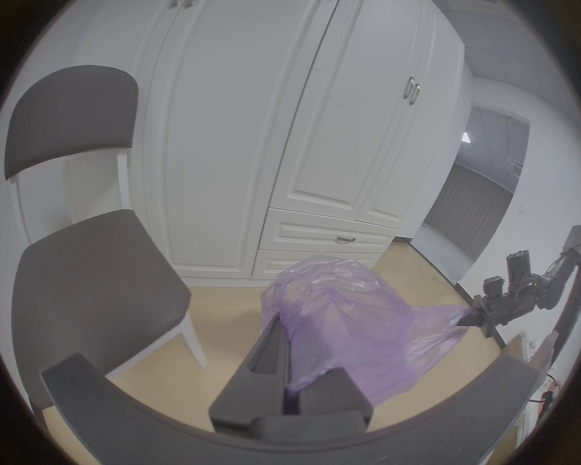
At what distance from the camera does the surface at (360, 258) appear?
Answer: That's 87.2 cm.
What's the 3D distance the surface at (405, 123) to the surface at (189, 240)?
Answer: roughly 93.8 cm
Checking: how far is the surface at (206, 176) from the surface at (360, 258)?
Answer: ~86.6 cm
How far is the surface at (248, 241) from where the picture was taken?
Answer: Maybe 57.4 cm.
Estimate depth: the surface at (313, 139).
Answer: Somewhere near 42.5 cm.
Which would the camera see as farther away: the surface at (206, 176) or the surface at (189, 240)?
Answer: the surface at (189, 240)
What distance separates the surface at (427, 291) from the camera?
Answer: It's about 114.5 cm away.
